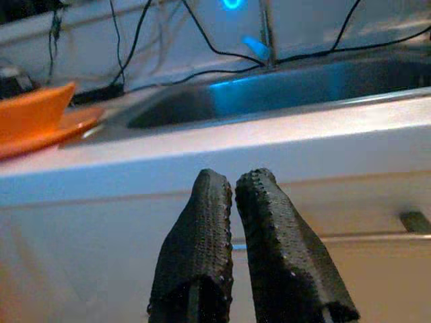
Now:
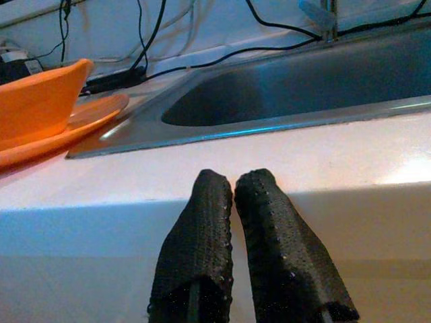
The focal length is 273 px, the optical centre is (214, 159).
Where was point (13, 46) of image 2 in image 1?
[7, 63]
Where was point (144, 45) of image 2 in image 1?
[121, 66]
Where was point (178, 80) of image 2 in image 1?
[149, 95]
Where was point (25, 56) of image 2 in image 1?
[18, 73]
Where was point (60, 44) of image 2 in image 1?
[49, 63]
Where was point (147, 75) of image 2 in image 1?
[124, 90]
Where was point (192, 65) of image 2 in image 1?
[163, 83]
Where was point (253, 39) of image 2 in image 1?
[212, 63]
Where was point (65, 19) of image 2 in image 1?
[54, 42]
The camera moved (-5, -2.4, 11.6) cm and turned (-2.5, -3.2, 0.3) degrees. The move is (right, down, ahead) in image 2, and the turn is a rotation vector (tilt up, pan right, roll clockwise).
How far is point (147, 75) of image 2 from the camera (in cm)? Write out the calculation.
Same point in image 1: (124, 90)
Lens distortion: small
With the camera's turn undone = (124, 90) rotated by (2.5, 3.2, -0.3) degrees = (139, 79)
Disparity in x = 139 - 147 = -8 px, too small to triangulate
Estimated depth ≈ 61.6 cm
